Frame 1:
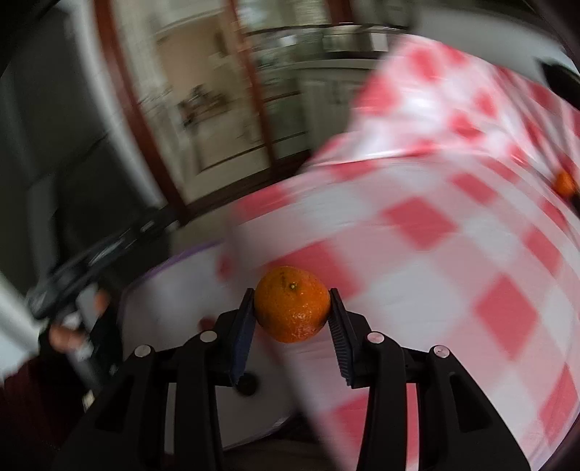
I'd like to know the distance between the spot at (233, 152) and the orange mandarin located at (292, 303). Approx. 229.5 cm
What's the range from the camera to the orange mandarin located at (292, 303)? Approx. 9.8 cm
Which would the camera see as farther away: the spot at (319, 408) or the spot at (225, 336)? The spot at (319, 408)
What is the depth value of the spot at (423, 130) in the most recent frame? Approx. 22.7 cm
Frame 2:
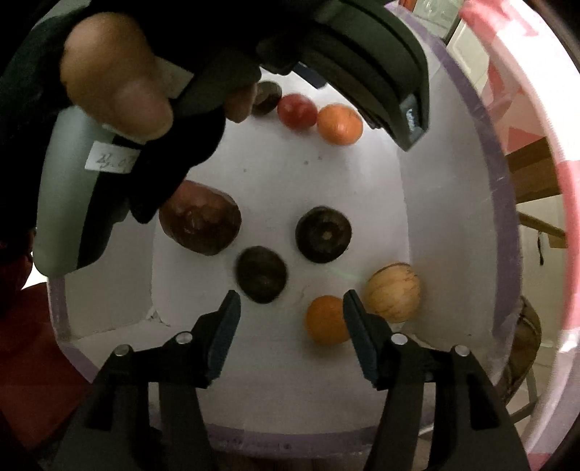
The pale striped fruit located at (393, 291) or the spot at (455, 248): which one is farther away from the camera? The pale striped fruit located at (393, 291)
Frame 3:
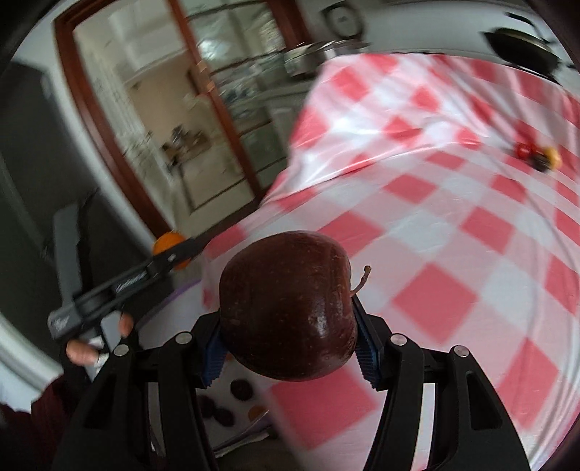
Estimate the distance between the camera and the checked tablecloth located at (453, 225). Approx. 18.7 cm
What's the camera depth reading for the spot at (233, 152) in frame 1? Approx. 210.9 cm
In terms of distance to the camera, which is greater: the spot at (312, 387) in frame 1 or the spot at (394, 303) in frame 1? The spot at (394, 303) in frame 1
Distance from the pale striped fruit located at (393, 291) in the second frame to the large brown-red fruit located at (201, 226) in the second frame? Approx. 15.0 cm
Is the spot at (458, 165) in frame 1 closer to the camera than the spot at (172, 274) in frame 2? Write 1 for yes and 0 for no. 0
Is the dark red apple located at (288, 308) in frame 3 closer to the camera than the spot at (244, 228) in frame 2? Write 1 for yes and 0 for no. 1
